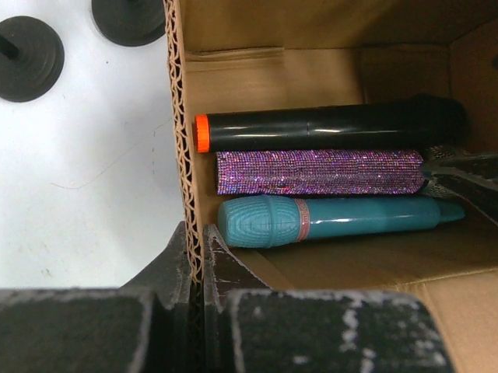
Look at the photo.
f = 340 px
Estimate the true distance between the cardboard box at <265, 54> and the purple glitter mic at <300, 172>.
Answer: 11 centimetres
